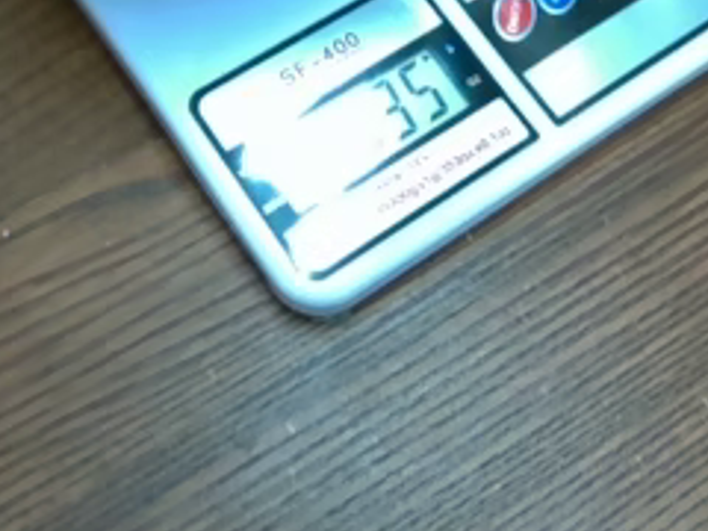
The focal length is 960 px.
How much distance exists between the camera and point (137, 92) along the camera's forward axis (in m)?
0.258

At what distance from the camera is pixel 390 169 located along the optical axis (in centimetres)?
23.0

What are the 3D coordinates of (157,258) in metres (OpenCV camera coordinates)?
(-0.049, -0.002, 0.241)

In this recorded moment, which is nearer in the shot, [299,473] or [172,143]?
[299,473]

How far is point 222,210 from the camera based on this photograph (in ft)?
0.744

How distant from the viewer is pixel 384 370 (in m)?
0.230

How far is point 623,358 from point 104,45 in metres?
0.161

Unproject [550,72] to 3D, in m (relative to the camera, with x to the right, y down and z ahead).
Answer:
(0.050, -0.049, 0.239)

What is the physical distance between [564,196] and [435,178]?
3.8 cm

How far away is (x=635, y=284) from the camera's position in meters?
0.237

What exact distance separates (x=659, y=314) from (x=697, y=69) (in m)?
0.066

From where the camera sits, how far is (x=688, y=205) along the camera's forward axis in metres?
0.244

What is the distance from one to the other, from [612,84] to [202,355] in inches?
4.82

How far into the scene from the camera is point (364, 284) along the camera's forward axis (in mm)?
223

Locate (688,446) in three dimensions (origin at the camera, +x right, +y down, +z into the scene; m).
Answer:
(0.078, 0.042, 0.223)

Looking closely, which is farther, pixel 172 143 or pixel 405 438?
pixel 172 143

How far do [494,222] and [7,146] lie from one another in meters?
0.128

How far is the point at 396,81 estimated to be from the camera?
0.236m

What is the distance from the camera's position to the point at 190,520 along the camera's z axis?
21.9 cm

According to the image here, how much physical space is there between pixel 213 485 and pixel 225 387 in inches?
0.88

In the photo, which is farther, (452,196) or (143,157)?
(143,157)
